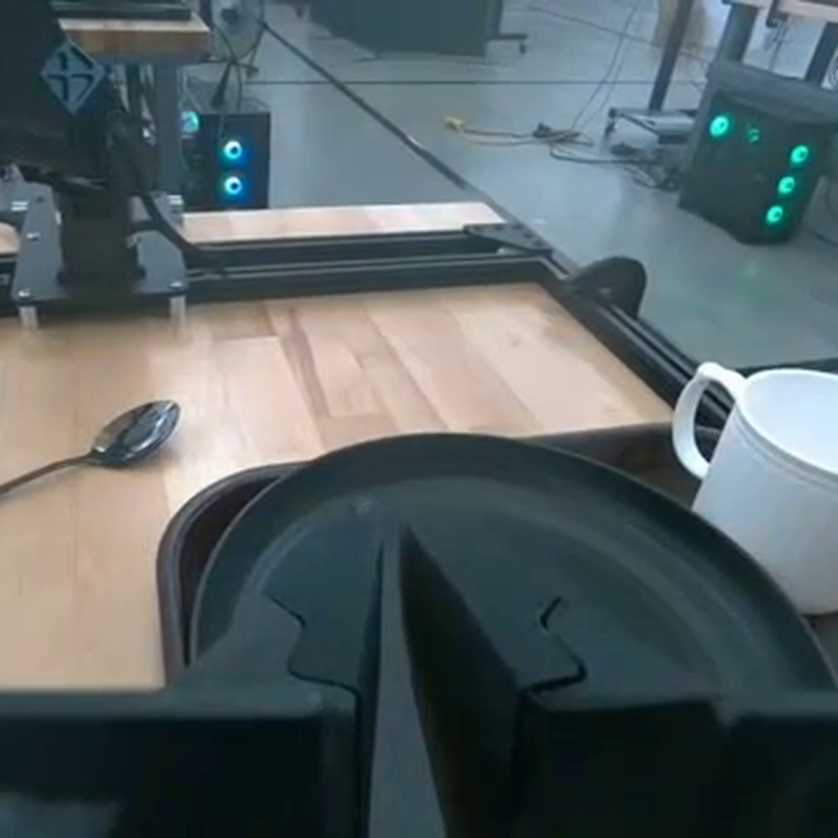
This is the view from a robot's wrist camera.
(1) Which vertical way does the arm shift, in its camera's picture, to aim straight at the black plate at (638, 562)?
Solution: The gripper should go down.
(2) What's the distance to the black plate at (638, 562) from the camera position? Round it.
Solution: 36 cm, roughly.
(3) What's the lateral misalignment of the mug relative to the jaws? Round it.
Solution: Around 19 cm right.
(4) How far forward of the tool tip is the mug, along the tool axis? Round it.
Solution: About 18 cm along the axis.
